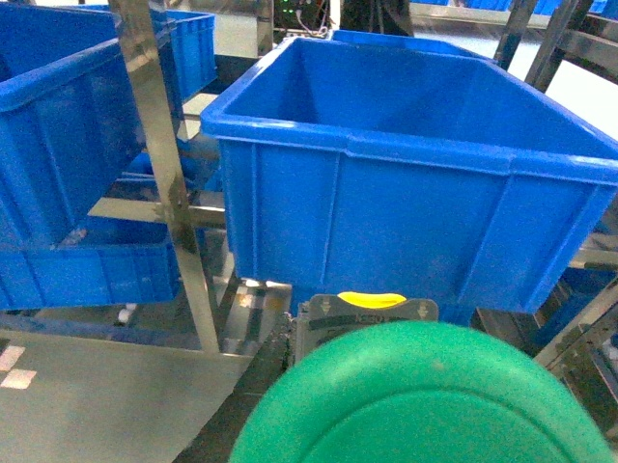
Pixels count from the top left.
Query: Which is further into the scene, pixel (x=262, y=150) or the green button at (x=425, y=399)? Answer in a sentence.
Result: Pixel (x=262, y=150) sits farther back.
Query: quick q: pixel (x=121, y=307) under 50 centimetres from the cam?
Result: no
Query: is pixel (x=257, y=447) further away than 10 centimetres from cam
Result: no
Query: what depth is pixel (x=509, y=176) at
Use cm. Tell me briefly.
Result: Somewhere near 30.1 centimetres.
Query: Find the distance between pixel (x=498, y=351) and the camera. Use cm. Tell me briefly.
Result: 6.5 centimetres, roughly.
